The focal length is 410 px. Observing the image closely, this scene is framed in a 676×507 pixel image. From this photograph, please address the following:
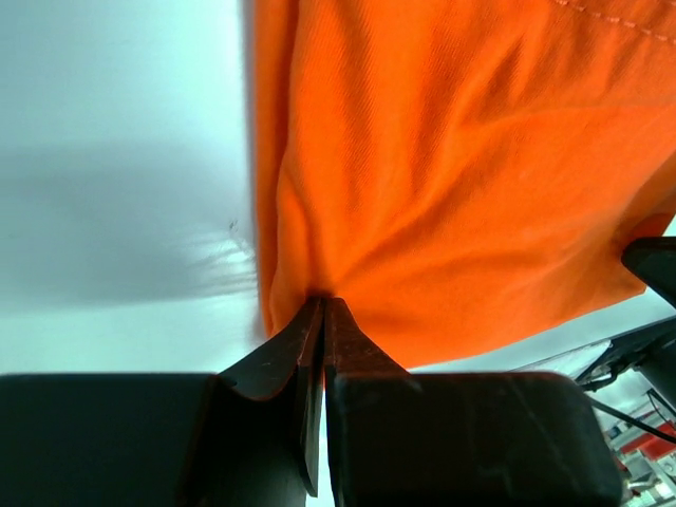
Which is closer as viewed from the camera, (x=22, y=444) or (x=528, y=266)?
(x=22, y=444)

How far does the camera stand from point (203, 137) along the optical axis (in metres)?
0.098

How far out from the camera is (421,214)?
5.55 inches

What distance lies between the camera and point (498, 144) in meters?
0.134

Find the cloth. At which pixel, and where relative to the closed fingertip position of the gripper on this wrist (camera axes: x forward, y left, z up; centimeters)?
(444,180), offset (-1.4, -4.0, 4.2)

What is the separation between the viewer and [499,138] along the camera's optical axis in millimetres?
133

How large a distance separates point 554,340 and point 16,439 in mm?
347

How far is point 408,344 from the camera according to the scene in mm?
184

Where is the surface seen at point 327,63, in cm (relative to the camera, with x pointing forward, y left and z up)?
(9.7, 0.3, 4.6)

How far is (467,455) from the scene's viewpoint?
30 millimetres

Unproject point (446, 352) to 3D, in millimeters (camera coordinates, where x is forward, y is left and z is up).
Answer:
(200, -51, -45)

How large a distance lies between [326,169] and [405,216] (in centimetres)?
3.6

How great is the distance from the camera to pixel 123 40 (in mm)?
78

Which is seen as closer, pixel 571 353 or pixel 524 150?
pixel 524 150

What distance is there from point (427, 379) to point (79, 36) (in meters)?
0.085

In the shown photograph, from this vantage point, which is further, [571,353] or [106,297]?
[571,353]

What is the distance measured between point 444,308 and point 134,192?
127mm

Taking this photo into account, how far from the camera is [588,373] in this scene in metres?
0.428
